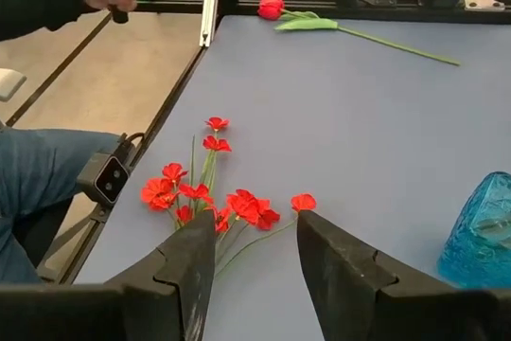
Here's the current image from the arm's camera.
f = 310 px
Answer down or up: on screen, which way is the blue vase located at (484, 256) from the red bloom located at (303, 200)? down
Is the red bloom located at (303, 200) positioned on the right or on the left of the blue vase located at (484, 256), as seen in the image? left
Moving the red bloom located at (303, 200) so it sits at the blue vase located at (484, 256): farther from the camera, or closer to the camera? closer
